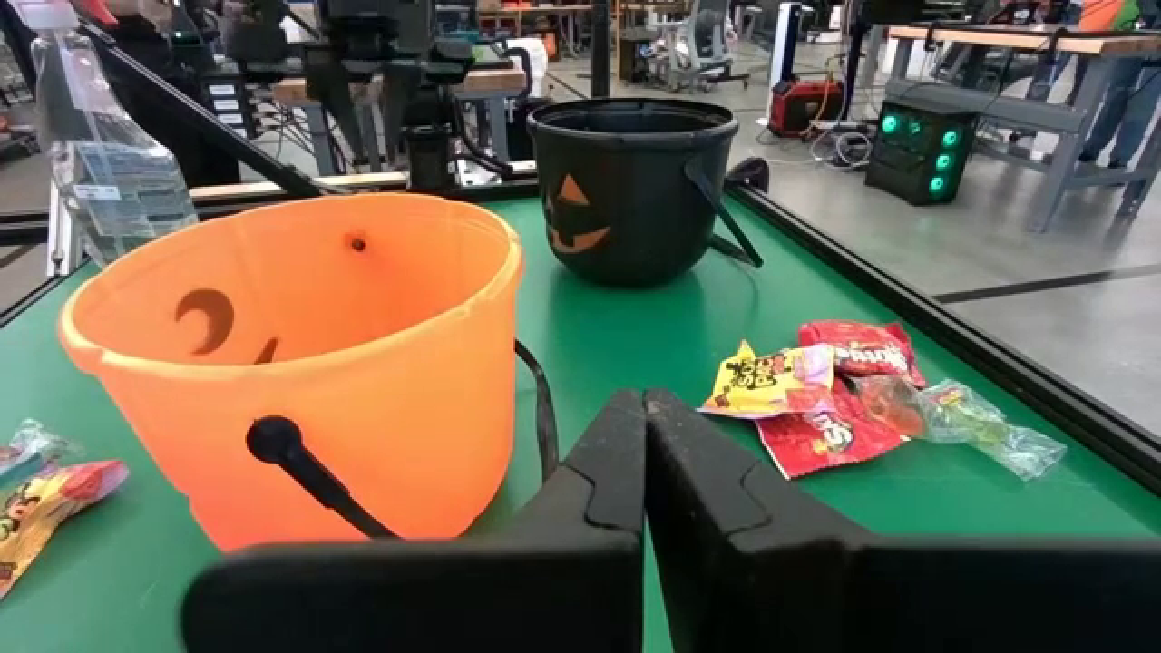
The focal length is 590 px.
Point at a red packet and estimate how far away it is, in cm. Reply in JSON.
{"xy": [873, 347], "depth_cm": 39.7}
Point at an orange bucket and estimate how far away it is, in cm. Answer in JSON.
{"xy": [316, 311], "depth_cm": 33.8}
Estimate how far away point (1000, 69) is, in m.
3.35
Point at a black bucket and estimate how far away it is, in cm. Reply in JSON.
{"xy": [630, 153], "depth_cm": 44.1}
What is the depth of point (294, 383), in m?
0.18
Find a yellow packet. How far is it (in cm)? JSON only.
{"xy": [768, 387], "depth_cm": 35.0}
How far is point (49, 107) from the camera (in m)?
0.51
